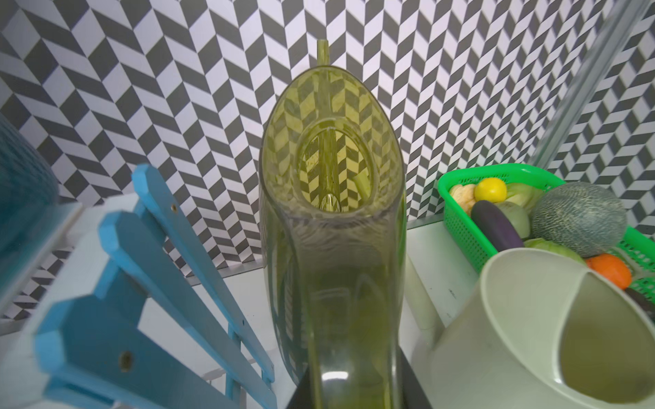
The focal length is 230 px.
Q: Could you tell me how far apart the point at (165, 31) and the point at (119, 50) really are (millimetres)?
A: 49mm
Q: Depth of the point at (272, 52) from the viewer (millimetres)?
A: 289mm
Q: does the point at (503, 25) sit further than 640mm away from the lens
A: no
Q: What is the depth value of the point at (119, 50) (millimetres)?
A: 255mm
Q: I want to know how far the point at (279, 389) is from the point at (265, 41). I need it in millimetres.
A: 405mm
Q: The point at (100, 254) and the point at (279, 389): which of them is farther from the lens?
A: the point at (279, 389)
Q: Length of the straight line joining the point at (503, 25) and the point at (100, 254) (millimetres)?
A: 501mm
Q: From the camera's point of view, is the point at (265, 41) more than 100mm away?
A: yes
